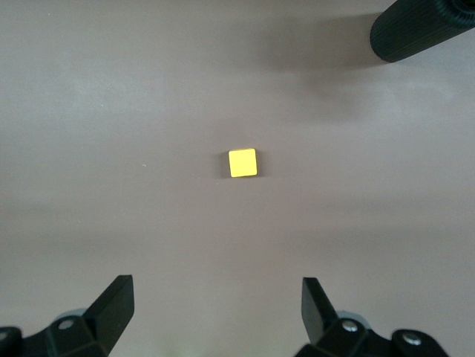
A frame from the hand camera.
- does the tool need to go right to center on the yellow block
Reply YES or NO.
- YES
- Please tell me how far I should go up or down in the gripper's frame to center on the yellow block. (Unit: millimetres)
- Offset is 45mm up.
